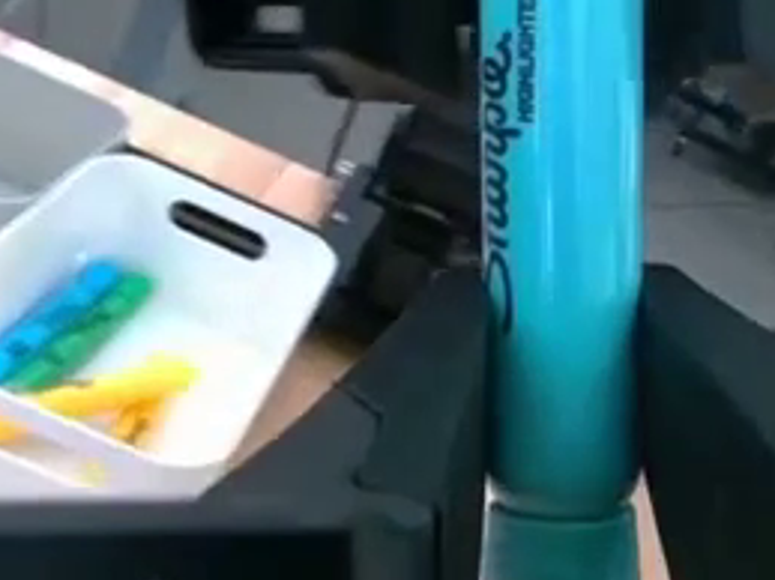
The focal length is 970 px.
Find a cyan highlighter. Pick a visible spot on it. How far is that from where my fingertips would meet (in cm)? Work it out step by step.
Where the fingertips would meet: at (567, 318), depth ≈ 11.0 cm
Cyan highlighter: at (558, 52), depth ≈ 9.1 cm
Forward = object depth - fingertip depth = 9.1 - 11.0 = -1.9 cm
Right of the fingertips ≈ -0.3 cm
Down from the fingertips ≈ -2.8 cm
Total distance = √(forward² + right² + down²) = √((-1.9)² + (-0.3)² + (-2.8)²) = 3.4 cm
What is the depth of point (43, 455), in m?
0.360
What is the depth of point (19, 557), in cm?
3.4
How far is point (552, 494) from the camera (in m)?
0.090
